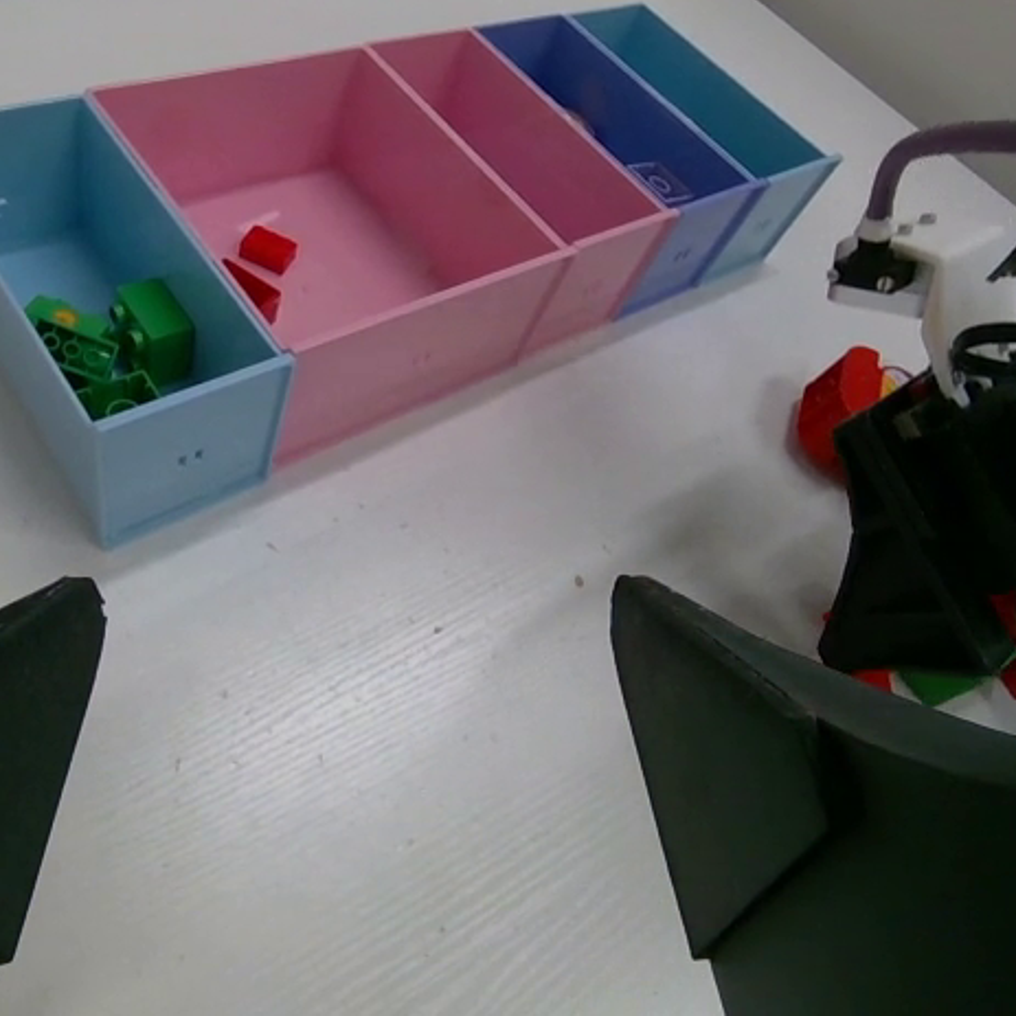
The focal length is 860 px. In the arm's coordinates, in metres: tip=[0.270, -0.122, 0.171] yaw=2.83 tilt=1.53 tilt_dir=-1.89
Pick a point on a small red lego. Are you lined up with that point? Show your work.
Small red lego: pixel (268, 249)
Spot straight below the gripper: (255, 848)
Error right in the image ≈ -0.018 m
Error up in the image ≈ 0.276 m
Image right, in the arm's axes = (cos(yaw), sin(yaw)) = (cos(2.83), sin(2.83)) = (-0.952, 0.307)
Image up, in the arm's axes = (-sin(yaw), cos(yaw)) = (-0.307, -0.952)
Move = error right * image right + error up * image up = -0.018 * (-0.952, 0.307) + 0.276 * (-0.307, -0.952) = (-0.068, -0.268) m
Target = tip + move = (0.270, -0.122) + (-0.068, -0.268) = (0.202, -0.390) m
Distance to move = sqrt((-0.068)^2 + (-0.268)^2) = 0.276 m
Lined up (within 0.02 m)? 0.276 >= 0.02, so no
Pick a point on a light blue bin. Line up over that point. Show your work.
Light blue bin: pixel (38, 205)
Spot straight below the gripper: (255, 848)
Error right in the image ≈ -0.123 m
Error up in the image ≈ 0.262 m
Image right, in the arm's axes = (cos(yaw), sin(yaw)) = (cos(2.83), sin(2.83)) = (-0.952, 0.307)
Image up, in the arm's axes = (-sin(yaw), cos(yaw)) = (-0.307, -0.952)
Move = error right * image right + error up * image up = -0.123 * (-0.952, 0.307) + 0.262 * (-0.307, -0.952) = (0.037, -0.287) m
Target = tip + move = (0.270, -0.122) + (0.037, -0.287) = (0.307, -0.409) m
Distance to move = sqrt(0.037^2 + (-0.287)^2) = 0.289 m
Lined up before the move (within 0.02 m)? 0.289 >= 0.02, so no
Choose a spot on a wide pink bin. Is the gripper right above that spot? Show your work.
Wide pink bin: pixel (424, 275)
Spot straight below the gripper: (255, 848)
Error right in the image ≈ 0.063 m
Error up in the image ≈ 0.287 m
Image right, in the arm's axes = (cos(yaw), sin(yaw)) = (cos(2.83), sin(2.83)) = (-0.952, 0.307)
Image up, in the arm's axes = (-sin(yaw), cos(yaw)) = (-0.307, -0.952)
Move = error right * image right + error up * image up = 0.063 * (-0.952, 0.307) + 0.287 * (-0.307, -0.952) = (-0.148, -0.254) m
Target = tip + move = (0.270, -0.122) + (-0.148, -0.254) = (0.122, -0.376) m
Distance to move = sqrt((-0.148)^2 + (-0.254)^2) = 0.294 m
Lined up (within 0.02 m)? 0.294 >= 0.02, so no
